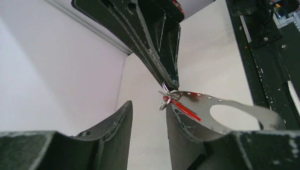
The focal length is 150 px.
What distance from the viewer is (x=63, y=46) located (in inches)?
31.65

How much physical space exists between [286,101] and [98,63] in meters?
0.886

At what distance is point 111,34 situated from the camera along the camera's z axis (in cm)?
101.0

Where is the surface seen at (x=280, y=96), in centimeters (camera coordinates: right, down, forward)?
(33.5, 2.9, 38.7)

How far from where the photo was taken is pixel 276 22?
1.521 ft

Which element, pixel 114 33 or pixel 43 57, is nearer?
pixel 114 33

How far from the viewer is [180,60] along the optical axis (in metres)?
0.705

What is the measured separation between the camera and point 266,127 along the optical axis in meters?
0.385

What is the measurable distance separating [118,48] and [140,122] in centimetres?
60.2

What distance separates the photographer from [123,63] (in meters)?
1.098

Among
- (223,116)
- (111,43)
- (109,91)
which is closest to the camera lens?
(223,116)

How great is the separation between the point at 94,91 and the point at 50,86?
22.0 cm

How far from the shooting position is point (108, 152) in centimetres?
6.5

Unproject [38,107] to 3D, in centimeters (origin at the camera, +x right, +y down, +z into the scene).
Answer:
(-48.4, 9.4, 64.9)

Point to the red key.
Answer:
(182, 109)

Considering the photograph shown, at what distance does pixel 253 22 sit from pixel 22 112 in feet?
3.001

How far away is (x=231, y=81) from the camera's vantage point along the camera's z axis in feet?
1.632

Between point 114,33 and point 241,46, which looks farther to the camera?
point 241,46
